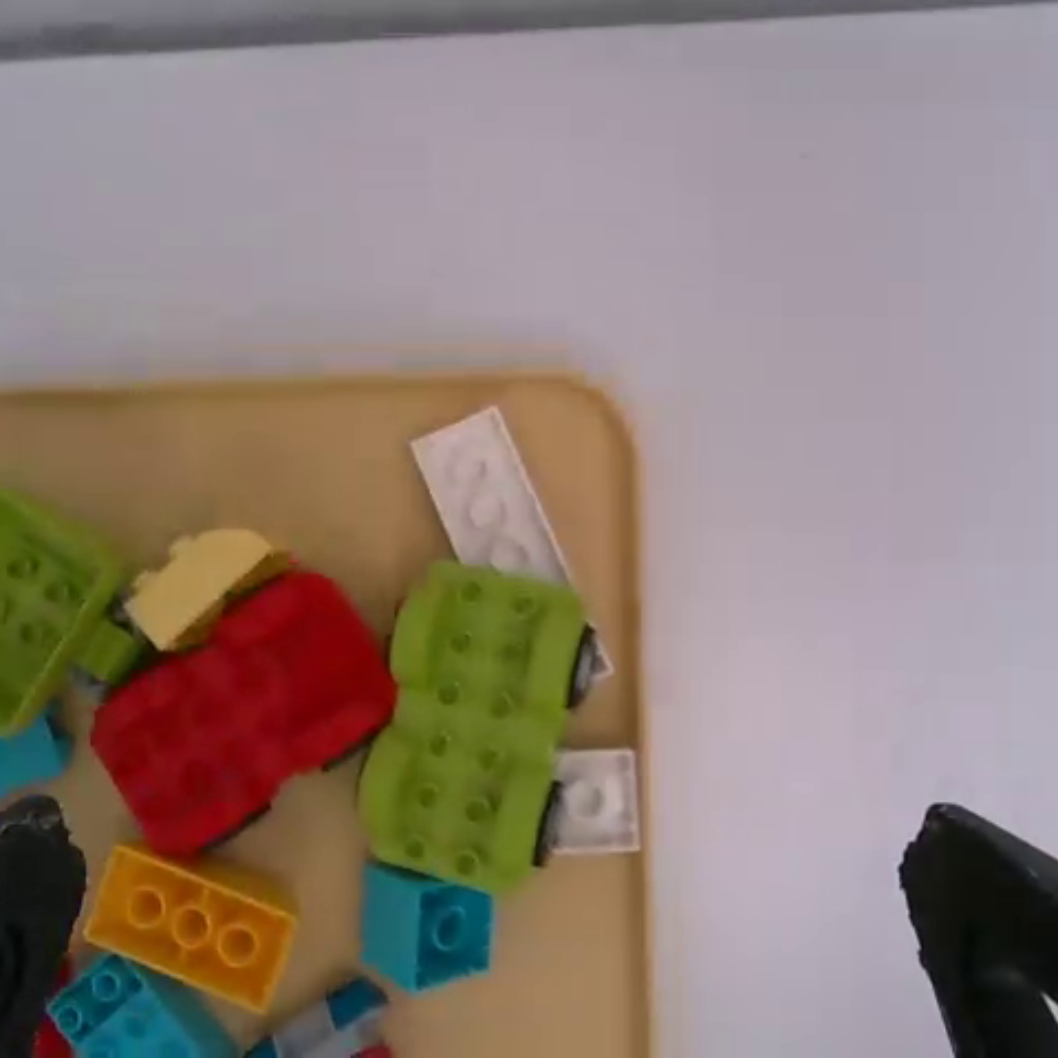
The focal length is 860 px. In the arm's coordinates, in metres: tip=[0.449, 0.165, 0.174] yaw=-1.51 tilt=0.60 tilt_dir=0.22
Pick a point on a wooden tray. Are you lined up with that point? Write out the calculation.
Wooden tray: at (554, 970)
Spot straight below the gripper: (548, 724)
Error right in the image ≈ -0.001 m
Error up in the image ≈ -0.082 m
Image right, in the arm's axes = (cos(yaw), sin(yaw)) = (cos(-1.51), sin(-1.51)) = (0.061, -0.998)
Image up, in the arm's axes = (-sin(yaw), cos(yaw)) = (0.998, 0.061)
Move = error right * image right + error up * image up = -0.001 * (0.061, -0.998) + (-0.082) * (0.998, 0.061) = (-0.082, -0.004) m
Goal = tip + move = (0.449, 0.165) + (-0.082, -0.004) = (0.367, 0.161) m
Distance to move = sqrt((-0.082)^2 + (-0.004)^2) = 0.082 m
Lined up (within 0.02 m)? 0.082 >= 0.02, so no
